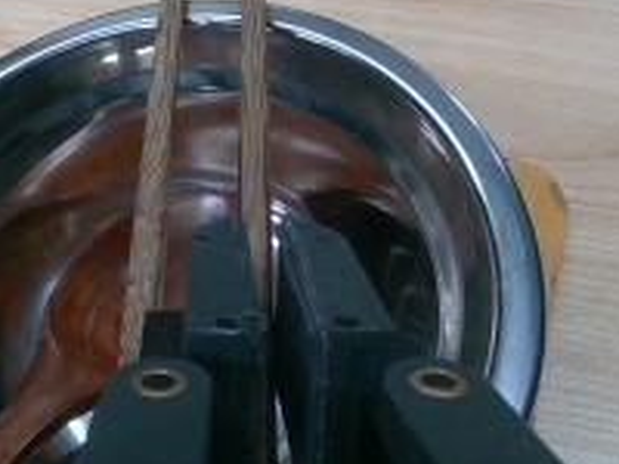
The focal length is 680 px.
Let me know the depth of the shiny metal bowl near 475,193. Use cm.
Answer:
Approximately 12.9 centimeters.
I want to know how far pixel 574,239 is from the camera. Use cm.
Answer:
Roughly 18.0 centimeters.
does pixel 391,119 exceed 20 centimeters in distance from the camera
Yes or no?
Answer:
No
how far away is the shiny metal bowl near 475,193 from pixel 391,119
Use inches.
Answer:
Straight line: 1.1 inches.
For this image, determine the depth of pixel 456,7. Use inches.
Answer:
About 8.7 inches.
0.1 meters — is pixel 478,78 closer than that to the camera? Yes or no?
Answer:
No
